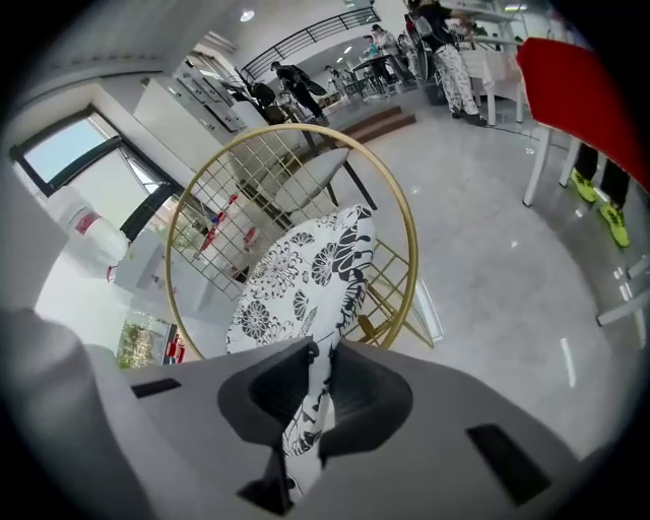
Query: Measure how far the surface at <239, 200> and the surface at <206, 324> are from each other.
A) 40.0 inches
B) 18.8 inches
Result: A)
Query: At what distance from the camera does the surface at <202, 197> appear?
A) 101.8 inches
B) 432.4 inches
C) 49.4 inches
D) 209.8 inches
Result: C)
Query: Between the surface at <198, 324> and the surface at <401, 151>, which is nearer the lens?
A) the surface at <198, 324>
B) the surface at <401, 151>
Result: A)
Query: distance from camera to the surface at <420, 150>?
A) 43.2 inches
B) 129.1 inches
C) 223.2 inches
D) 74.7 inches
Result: A)
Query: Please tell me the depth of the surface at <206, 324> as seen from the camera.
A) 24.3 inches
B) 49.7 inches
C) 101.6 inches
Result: A)
